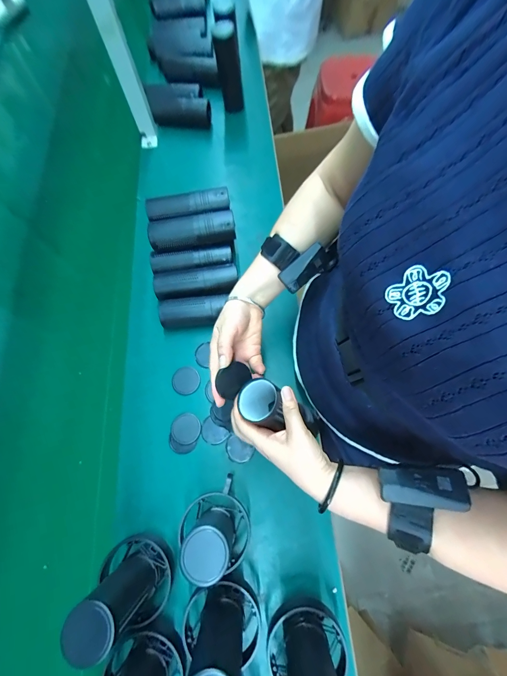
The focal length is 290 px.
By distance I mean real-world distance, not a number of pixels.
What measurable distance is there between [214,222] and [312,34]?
1058mm

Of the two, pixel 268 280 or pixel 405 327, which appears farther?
pixel 268 280

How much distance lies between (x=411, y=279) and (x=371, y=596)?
129.7 centimetres

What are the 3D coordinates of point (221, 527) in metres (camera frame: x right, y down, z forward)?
(-0.045, 0.260, 0.395)

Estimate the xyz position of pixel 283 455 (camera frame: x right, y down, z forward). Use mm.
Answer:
(34, 133, 325)

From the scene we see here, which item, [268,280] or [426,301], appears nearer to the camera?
[426,301]

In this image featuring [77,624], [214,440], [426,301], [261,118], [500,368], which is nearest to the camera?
[500,368]

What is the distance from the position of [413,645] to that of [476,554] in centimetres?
63.7

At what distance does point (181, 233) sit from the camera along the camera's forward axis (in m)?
0.549

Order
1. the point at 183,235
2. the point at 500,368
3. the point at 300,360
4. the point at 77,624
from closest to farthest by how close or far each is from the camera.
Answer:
1. the point at 500,368
2. the point at 77,624
3. the point at 300,360
4. the point at 183,235

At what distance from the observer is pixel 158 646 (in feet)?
1.213

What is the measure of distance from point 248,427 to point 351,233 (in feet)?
0.791

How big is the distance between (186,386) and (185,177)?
691mm

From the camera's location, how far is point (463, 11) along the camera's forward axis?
0.168m

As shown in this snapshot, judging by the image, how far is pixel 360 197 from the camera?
21.7 cm

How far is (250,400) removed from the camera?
0.368 meters

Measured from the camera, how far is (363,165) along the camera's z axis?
35.9cm

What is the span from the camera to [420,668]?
0.551 meters

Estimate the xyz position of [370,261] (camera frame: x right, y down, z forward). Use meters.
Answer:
(0.086, -0.056, 0.211)

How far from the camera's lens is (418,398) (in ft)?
0.627

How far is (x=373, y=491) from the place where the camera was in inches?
11.41

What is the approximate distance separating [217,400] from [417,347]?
10.02 inches

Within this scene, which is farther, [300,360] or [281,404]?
[300,360]
